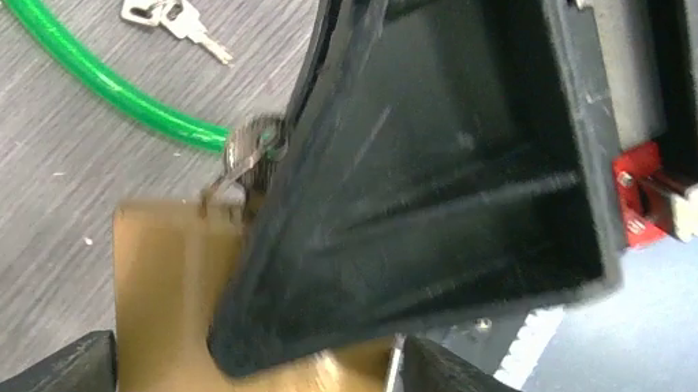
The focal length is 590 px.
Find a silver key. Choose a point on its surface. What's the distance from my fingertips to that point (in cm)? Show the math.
Where the fingertips would meet: at (255, 345), depth ≈ 14.9 cm
Silver key: at (180, 21), depth ≈ 29.1 cm
Ahead = object depth − fingertip depth = 29.1 − 14.9 = 14.2 cm
Right of the fingertips ≈ -4.0 cm
Down from the fingertips ≈ -14.3 cm
Distance = √(ahead² + right² + down²) = √(14.2² + (-4.0)² + (-14.3)²) = 20.5 cm
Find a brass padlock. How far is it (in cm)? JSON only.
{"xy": [176, 236], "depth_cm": 12.3}
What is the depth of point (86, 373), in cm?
12.5
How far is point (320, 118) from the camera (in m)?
0.097
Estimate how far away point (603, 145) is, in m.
0.092
